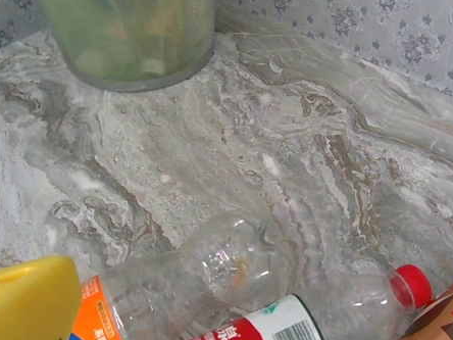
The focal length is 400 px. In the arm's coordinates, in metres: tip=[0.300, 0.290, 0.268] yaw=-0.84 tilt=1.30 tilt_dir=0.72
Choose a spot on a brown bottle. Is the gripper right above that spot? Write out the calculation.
Brown bottle: pixel (442, 337)
Going straight down, the gripper lands: below the image
Offset right in the image ≈ 0.128 m
Offset up in the image ≈ 0.060 m
Image right, in the arm's axes = (cos(yaw), sin(yaw)) = (cos(-0.84), sin(-0.84)) = (0.667, -0.745)
Image up, in the arm's axes = (-sin(yaw), cos(yaw)) = (0.745, 0.667)
Move = offset right × image right + offset up × image up = 0.128 × (0.667, -0.745) + 0.060 × (0.745, 0.667) = (0.130, -0.055) m
New position = tip + move = (0.300, 0.290) + (0.130, -0.055) = (0.430, 0.235) m
Length of the move = √(0.130² + (-0.055)²) = 0.141 m
Lined up (within 0.02 m)? 0.141 ≥ 0.02, so no
